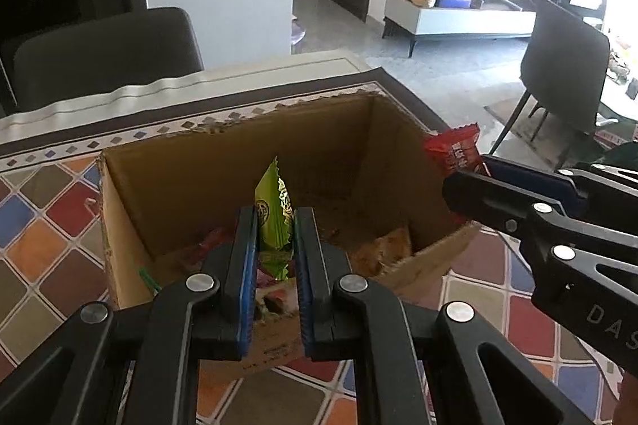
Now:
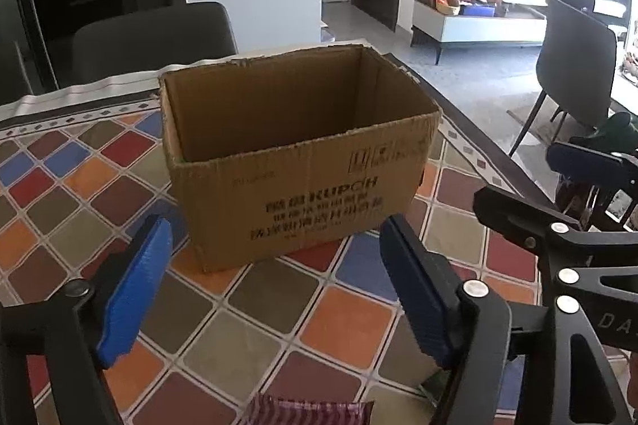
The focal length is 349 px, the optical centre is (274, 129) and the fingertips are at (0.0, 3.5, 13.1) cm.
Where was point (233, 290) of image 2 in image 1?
[224, 410]
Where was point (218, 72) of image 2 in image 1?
[178, 142]
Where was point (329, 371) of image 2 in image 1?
out of view
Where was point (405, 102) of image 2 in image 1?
[424, 172]
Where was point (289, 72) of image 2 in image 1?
[273, 137]
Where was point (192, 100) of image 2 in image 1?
[144, 175]
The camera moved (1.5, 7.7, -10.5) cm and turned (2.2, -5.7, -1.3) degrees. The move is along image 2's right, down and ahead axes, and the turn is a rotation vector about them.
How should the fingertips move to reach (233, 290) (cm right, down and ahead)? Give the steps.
In image 1: (224, 410)
Lens distortion: too large to triangulate
Estimated depth ≈ 30.8 cm
Right of the camera ≈ -3.9 cm
Down from the camera ≈ 15.5 cm
From the fingertips = (right, down, depth) − fingertips = (-3.9, 15.5, 30.8) − (0.0, 3.5, 13.1) = (-3.9, 12.0, 17.7) cm
Between the fingers? no
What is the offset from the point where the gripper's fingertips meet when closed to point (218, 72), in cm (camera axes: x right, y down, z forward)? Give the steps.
In image 1: (178, 142)
Lens distortion: small
With the camera's turn undone = (178, 142) rotated by (-2.2, 5.7, 1.3) degrees = (214, 153)
Shift in y = 153 − 72 = 81 px
Pixels from centre = 153 − 129 = 24 px
Depth = (focal length × move down − pixels from centre × move ahead) ÷ shift = (349 × 7.7 − 24 × (-10.5)) ÷ 81 = (2687.3 − (-252)) ÷ 81 = 2939.3 ÷ 81 = 36.3 cm
Right of the camera ≈ -6.0 cm
Down from the camera ≈ -6.1 cm
From the fingertips = (right, down, depth) − fingertips = (-6.0, -6.1, 36.3) − (0.0, 3.5, 13.1) = (-6.0, -9.6, 23.2) cm
Between the fingers? no
